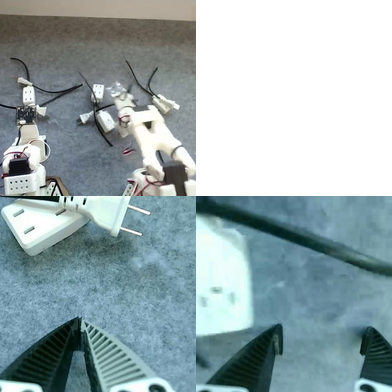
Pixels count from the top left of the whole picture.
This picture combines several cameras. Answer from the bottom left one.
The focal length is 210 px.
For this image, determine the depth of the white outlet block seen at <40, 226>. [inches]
4.8 inches.
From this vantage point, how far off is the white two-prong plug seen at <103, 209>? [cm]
11.9 centimetres.
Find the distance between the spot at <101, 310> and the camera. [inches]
5.2 inches.
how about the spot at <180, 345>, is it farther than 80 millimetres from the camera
Yes.
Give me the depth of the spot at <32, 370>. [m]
0.084 metres.
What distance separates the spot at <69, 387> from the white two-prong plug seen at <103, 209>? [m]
0.106 metres.
